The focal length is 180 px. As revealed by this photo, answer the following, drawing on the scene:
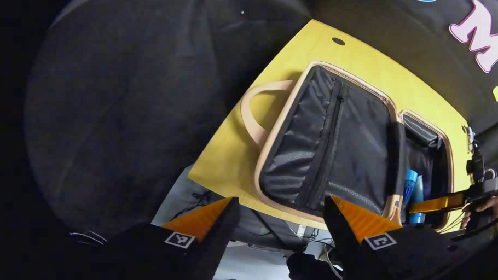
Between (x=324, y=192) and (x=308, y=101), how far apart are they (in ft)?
0.571

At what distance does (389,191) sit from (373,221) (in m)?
0.230

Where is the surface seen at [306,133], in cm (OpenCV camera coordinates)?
(9.0, -1.0, 26.8)

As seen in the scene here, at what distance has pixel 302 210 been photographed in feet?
0.727

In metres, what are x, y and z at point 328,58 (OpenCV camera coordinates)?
(0.237, -0.292, 0.457)

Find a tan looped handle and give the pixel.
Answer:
(257, 113)

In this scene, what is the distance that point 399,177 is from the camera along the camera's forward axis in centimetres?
22.7

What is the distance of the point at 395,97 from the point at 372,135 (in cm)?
30.6

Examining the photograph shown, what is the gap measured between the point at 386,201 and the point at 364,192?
0.057 m

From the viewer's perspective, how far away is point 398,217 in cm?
19.6

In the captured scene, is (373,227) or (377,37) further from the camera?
(377,37)

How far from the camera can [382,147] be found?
27.4 cm

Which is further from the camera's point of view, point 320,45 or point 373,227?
point 320,45

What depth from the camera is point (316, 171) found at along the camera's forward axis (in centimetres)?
25.0

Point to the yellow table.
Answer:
[240,150]

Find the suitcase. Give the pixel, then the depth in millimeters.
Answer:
[338,150], 266 millimeters

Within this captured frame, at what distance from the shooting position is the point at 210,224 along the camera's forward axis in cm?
9.8

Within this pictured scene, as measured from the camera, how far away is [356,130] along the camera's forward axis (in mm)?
285

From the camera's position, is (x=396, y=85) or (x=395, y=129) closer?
(x=395, y=129)

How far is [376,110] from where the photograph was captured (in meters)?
0.304
